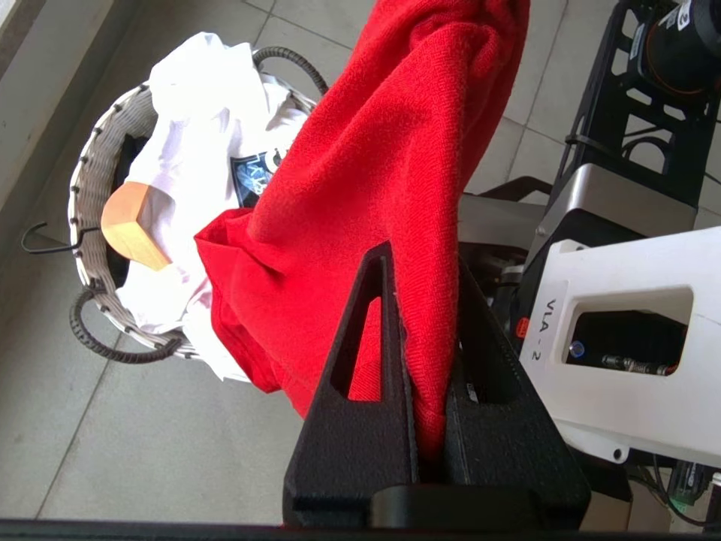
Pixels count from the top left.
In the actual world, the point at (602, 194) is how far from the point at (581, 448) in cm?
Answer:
25.8 centimeters.
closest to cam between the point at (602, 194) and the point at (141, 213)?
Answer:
The point at (602, 194).
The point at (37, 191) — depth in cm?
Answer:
93.1 centimeters.
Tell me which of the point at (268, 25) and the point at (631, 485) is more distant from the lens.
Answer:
The point at (268, 25).
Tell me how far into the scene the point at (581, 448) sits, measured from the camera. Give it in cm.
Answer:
46.8 centimeters.
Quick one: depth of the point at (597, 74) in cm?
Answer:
53.7 centimeters.
